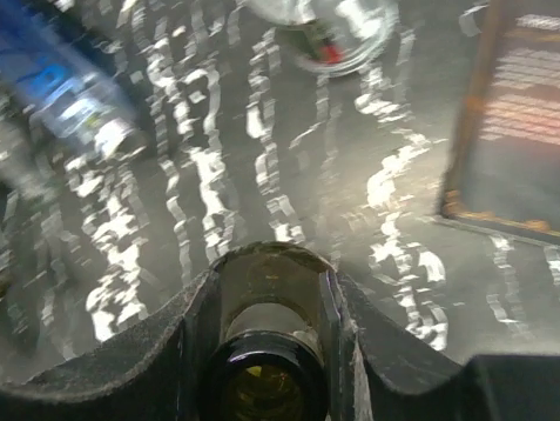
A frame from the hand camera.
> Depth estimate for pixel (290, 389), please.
11.1 cm.
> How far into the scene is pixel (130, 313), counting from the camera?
48.1 cm.
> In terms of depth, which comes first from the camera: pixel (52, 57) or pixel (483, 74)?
Pixel (483, 74).
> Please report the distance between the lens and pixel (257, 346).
11.2 cm.
